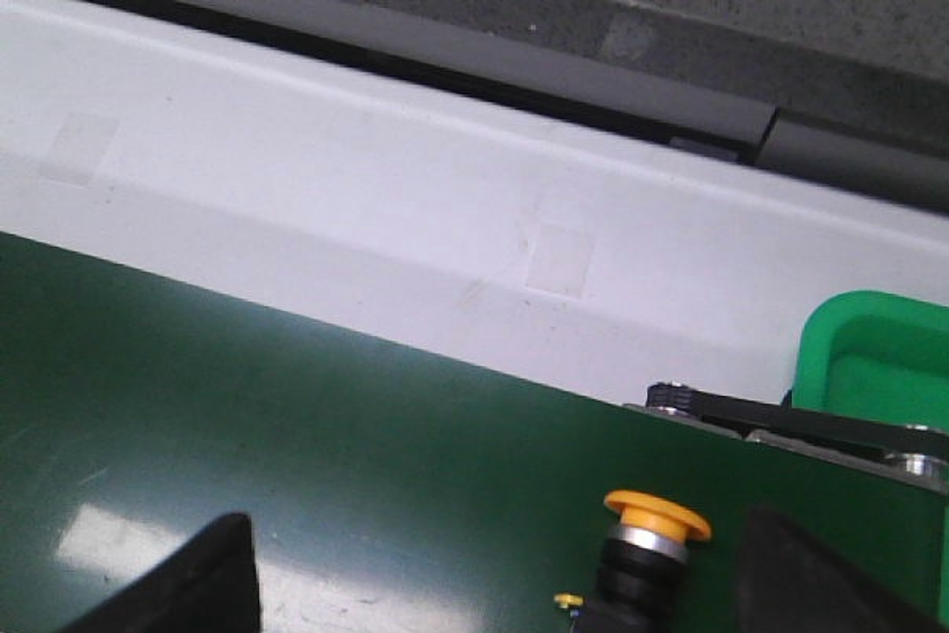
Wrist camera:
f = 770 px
How far are you from the bright green tray near (x=885, y=357)? Measure from the fingertips. Use a full sentence. Right now, the bright green tray near (x=885, y=357) is 32.4 cm from the gripper tips.
